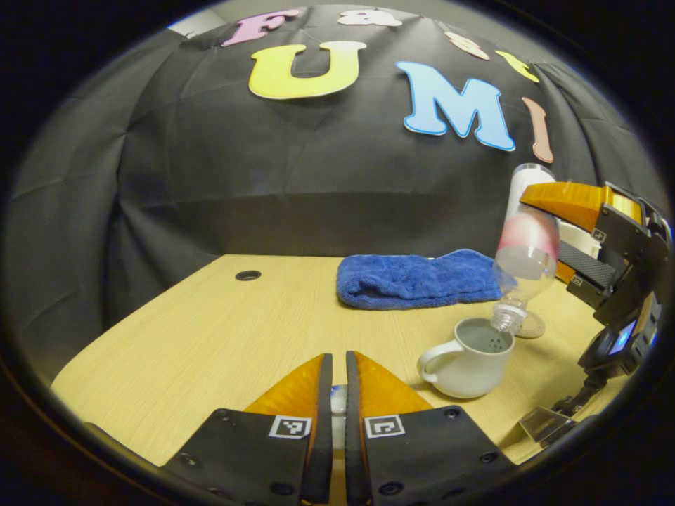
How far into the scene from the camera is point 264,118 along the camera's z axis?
464 mm

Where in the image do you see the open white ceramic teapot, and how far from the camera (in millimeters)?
(471,362), 138 millimeters

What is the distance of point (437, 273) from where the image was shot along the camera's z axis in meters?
0.397

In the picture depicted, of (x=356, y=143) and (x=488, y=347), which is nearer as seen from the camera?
(x=488, y=347)

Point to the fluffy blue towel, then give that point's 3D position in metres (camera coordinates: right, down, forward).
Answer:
(417, 278), at (0.140, 0.050, 0.374)

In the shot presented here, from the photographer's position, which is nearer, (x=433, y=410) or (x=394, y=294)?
(x=433, y=410)

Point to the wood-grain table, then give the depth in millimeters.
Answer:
[204,338], 242 millimeters

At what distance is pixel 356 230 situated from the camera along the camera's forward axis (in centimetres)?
57.0

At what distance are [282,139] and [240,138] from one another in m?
0.112

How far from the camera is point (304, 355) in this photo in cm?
23.2

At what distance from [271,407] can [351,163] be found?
1.832ft

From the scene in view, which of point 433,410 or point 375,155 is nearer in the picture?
point 433,410

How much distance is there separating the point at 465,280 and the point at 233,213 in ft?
1.884

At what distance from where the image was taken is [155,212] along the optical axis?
497 millimetres

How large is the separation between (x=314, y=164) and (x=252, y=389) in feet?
1.748

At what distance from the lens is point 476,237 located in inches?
22.18

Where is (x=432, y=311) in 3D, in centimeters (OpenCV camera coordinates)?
(15.3, 10.6, 32.7)

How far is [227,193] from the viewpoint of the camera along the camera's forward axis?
0.523 meters

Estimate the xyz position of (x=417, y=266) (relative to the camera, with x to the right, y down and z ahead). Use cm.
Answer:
(15.6, 2.8, 41.9)

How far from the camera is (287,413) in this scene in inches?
2.63
